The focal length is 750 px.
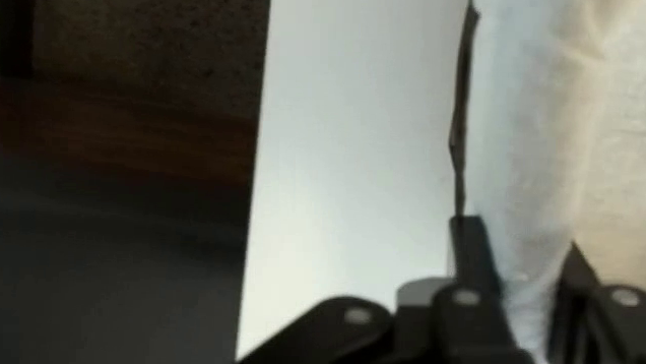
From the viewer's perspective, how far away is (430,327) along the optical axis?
126 millimetres

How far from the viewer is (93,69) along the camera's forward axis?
1053mm

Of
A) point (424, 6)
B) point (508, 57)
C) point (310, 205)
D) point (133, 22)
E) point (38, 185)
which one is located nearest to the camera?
point (508, 57)

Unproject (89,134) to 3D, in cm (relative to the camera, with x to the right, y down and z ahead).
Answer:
(-26.1, -5.3, 85.6)

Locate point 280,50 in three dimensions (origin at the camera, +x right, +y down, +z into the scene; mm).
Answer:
(-13, -43, 245)

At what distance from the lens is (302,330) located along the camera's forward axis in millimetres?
117

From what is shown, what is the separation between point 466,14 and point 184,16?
0.856 meters

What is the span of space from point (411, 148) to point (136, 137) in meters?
0.670

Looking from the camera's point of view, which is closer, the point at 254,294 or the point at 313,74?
the point at 313,74

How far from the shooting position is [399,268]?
27.0cm

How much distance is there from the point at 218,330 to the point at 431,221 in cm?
36.2

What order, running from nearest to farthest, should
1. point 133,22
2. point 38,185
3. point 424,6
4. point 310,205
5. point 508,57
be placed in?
point 508,57, point 424,6, point 310,205, point 38,185, point 133,22

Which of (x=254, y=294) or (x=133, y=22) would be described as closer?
(x=254, y=294)

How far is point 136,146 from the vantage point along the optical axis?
2.800ft

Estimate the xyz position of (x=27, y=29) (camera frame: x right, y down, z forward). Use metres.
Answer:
(-0.387, -0.200, 1.012)

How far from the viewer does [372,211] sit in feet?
0.870

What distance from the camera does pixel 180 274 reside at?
57.4 centimetres

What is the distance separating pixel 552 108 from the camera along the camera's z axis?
0.137 m

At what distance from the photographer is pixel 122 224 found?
22.44 inches

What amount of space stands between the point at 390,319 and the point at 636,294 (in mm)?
44

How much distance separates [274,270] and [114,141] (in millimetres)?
617

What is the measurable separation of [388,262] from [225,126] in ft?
2.383

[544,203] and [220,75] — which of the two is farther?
[220,75]
